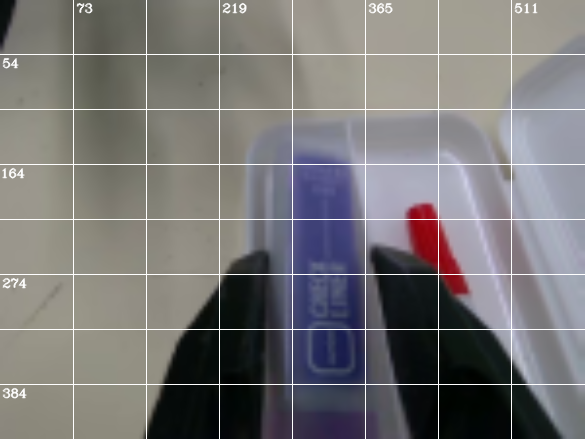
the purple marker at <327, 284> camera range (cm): 9.0
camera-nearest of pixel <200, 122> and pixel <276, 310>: pixel <276, 310>
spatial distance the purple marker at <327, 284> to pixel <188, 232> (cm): 6.7
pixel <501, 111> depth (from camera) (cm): 15.7
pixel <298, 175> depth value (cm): 10.7
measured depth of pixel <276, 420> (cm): 8.2
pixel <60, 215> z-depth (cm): 13.8
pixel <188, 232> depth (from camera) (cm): 13.6
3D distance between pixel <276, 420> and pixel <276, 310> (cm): 2.5
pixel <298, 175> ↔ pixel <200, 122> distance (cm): 7.3
